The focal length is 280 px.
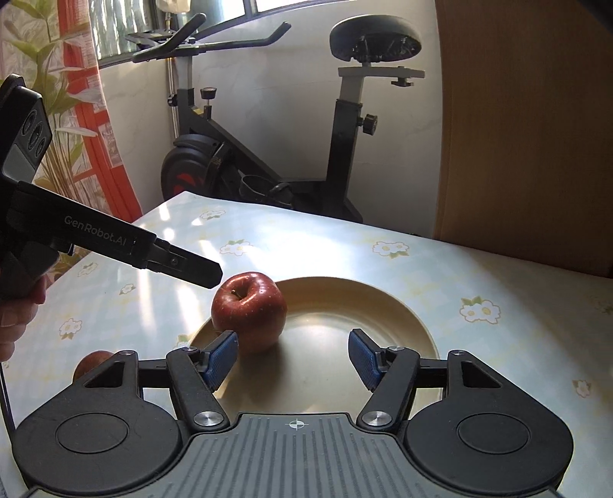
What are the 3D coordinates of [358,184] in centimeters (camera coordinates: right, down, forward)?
(24.1, -31.9, 103.7)

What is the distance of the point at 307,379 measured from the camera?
0.213 metres

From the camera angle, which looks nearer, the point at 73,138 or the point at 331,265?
the point at 331,265

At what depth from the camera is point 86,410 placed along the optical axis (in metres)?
0.050

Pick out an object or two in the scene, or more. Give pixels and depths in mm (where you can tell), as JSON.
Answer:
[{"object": "exercise bike", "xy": [240, 151], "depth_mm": 854}, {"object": "wooden panel", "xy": [517, 133], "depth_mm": 231}, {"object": "red apple", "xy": [248, 310], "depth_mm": 206}, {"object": "curtain", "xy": [69, 114]}, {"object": "cream plate", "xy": [383, 307], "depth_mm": 236}]

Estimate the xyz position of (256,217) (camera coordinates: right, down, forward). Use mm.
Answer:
(-61, -83, 460)

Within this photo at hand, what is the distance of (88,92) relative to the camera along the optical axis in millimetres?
560

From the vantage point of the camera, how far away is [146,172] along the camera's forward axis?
1.149m

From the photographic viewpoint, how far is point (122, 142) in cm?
99.5

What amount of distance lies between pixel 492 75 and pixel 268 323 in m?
0.354

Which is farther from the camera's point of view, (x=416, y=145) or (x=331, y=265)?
(x=416, y=145)

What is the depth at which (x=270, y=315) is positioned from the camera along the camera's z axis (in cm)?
21.0

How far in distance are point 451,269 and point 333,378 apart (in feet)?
0.633

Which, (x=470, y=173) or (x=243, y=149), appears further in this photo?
(x=243, y=149)

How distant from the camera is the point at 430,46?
1.966 ft

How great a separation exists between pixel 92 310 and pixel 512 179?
0.577 meters

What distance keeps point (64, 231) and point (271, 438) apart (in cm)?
13.4

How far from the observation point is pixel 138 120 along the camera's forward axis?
3.351 feet
